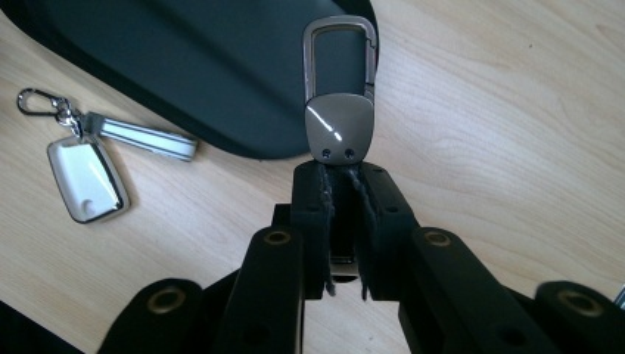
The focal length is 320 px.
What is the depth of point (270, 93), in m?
0.244
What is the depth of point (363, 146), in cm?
9.7
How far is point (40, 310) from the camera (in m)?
0.251
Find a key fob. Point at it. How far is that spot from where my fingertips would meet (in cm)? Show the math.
Where the fingertips would meet: pixel (337, 195), depth ≈ 11.2 cm
Key fob: pixel (92, 189), depth ≈ 23.6 cm
Ahead = object depth − fingertip depth = 23.6 − 11.2 = 12.4 cm
Right of the fingertips ≈ -17.2 cm
Down from the fingertips ≈ 0.3 cm
Distance = √(ahead² + right² + down²) = √(12.4² + (-17.2)² + 0.3²) = 21.2 cm
